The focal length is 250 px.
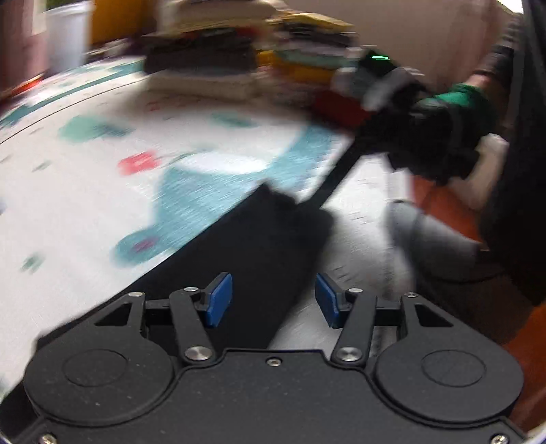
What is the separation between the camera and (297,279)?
22.3cm

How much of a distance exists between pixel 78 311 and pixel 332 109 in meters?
0.64

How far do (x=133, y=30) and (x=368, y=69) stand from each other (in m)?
1.88

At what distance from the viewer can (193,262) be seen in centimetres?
20.7

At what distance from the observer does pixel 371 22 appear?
1.01 metres

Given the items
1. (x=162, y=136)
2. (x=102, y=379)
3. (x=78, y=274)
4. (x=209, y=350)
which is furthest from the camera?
(x=162, y=136)

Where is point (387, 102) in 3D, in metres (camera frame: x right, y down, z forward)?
(0.104, -0.107, 0.198)

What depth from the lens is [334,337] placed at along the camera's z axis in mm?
188

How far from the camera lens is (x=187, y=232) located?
0.24m

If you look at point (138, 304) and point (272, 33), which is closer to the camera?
point (138, 304)

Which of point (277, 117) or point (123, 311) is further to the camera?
point (277, 117)

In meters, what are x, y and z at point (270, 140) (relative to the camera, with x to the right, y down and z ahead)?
(-0.005, -0.138, 0.429)

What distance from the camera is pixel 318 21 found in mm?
456

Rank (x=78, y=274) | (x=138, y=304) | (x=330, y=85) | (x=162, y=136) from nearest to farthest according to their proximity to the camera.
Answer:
(x=138, y=304) < (x=78, y=274) < (x=162, y=136) < (x=330, y=85)

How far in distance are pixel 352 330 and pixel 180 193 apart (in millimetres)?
256

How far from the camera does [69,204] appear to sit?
8.90 inches

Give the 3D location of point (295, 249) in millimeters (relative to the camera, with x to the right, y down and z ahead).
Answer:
(21, 29, 248)

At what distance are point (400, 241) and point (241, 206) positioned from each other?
199 mm

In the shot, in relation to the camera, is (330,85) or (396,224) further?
(330,85)

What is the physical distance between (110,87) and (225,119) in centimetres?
42.9

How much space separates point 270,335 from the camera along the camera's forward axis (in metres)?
0.18

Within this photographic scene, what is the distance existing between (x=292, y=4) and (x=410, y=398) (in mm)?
1667

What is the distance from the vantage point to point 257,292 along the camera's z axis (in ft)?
0.67
